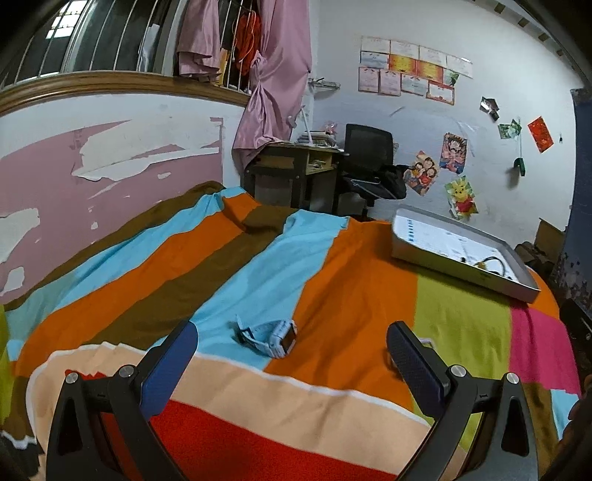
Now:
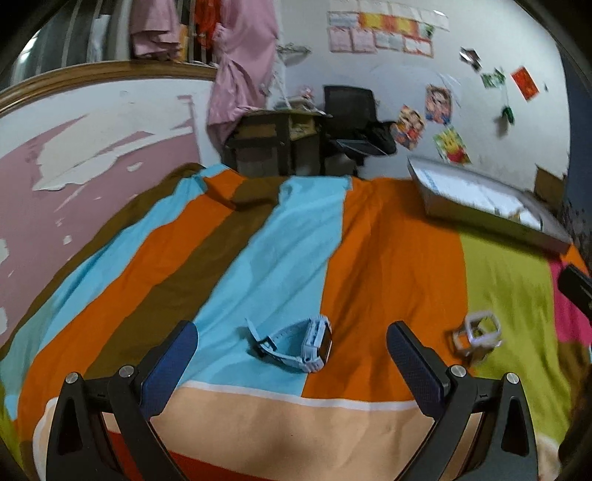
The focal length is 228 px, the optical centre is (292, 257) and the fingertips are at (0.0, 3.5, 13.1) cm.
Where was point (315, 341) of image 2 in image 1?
[280, 333]
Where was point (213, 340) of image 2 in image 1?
[209, 327]
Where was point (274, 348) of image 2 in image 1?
[251, 336]
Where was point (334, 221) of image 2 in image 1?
[321, 252]
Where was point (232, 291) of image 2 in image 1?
[230, 295]
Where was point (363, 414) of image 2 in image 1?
[304, 391]
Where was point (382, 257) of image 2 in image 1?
[346, 285]
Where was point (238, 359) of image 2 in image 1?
[224, 341]
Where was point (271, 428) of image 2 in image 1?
[235, 387]
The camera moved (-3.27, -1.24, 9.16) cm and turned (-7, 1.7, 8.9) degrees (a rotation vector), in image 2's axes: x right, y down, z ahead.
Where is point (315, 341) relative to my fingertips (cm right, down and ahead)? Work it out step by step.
In image 1: (280, 333)
Lens distortion: small
Corrected for the turn = (280, 333) rotated by (7, -1.7, -8.9) degrees = (283, 305)
Disparity in y = 305 - 341 = -36 px
Pixels from centre = 305 - 257 = 48 px
Depth = (focal length * move down - pixels from centre * move ahead) / disparity = (228 * (-1.24) - 48 * 9.16) / (-36) = (-282.72 - 439.68) / (-36) = -722.4 / (-36) = 20.1 cm
Right of the camera: about 2.1 cm
Down from the camera: about 7.8 cm
Offset = (right, down, depth) - fingertips = (2.1, 7.8, 20.1) - (0.0, 3.5, 13.1) = (2.1, 4.3, 7.0) cm
Would the fingertips close on that exact spot? no
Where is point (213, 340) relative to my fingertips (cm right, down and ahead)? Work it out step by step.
In image 1: (209, 327)
Lens distortion: small
Corrected for the turn = (209, 327) rotated by (7, -1.7, -8.9) degrees = (214, 310)
Disparity in y = 310 - 340 = -30 px
Pixels from centre = 310 - 257 = 53 px
Depth = (focal length * move down - pixels from centre * move ahead) / disparity = (228 * (-1.24) - 53 * 9.16) / (-30) = (-282.72 - 485.48) / (-30) = -768.2 / (-30) = 25.6 cm
Right of the camera: about -9.8 cm
Down from the camera: about 10.2 cm
Offset = (right, down, depth) - fingertips = (-9.8, 10.2, 25.6) - (0.0, 3.5, 13.1) = (-9.8, 6.7, 12.5) cm
Would the fingertips close on that exact spot? no
